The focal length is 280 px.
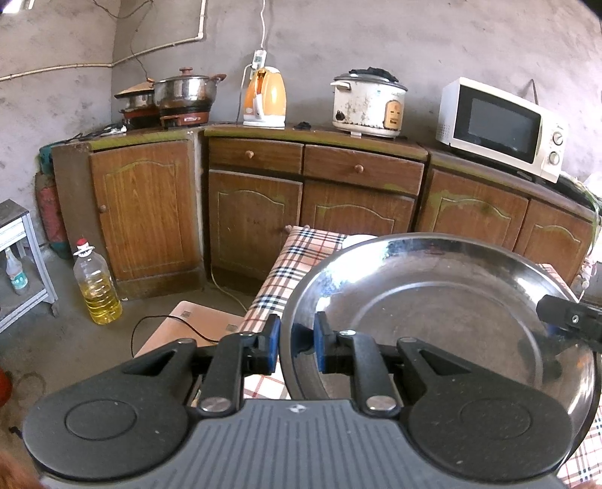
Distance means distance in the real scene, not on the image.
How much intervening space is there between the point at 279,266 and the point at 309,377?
0.479 meters

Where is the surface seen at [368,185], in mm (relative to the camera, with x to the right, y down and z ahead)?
(217, -223, 840)

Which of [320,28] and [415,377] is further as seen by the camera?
[320,28]

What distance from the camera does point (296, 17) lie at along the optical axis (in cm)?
101.6

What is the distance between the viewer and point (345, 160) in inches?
32.39

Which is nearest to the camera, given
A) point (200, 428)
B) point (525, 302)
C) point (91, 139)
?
point (200, 428)

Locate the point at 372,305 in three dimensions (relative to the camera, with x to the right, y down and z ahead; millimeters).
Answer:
(52, 35, 196)

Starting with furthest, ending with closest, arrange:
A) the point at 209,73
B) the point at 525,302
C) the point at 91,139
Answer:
1. the point at 209,73
2. the point at 91,139
3. the point at 525,302

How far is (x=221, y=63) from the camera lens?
3.975 feet

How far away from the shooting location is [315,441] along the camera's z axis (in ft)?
0.159

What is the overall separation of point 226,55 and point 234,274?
45.77 inches

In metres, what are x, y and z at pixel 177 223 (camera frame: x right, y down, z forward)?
(-0.485, -0.133, 1.034)

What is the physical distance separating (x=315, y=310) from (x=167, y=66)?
1.808m

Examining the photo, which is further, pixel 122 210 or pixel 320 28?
pixel 320 28

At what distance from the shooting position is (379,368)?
0.077 m

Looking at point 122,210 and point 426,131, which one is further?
point 426,131

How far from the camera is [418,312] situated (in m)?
0.192

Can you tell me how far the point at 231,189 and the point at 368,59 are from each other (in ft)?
2.908

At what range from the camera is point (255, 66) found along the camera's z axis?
114.0 centimetres

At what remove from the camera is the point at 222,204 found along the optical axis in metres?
1.044

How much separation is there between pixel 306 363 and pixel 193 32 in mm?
1783

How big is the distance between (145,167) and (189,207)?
240 mm

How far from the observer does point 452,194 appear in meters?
0.784
